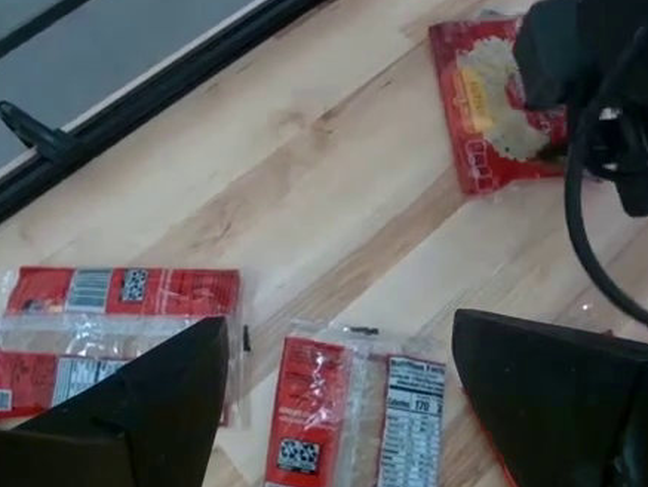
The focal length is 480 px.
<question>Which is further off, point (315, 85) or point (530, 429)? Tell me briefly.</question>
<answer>That would be point (315, 85).</answer>
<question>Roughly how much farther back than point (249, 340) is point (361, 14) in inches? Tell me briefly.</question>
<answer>4.6 inches behind.</answer>
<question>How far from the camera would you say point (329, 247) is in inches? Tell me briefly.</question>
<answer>Depth: 13.3 inches.</answer>
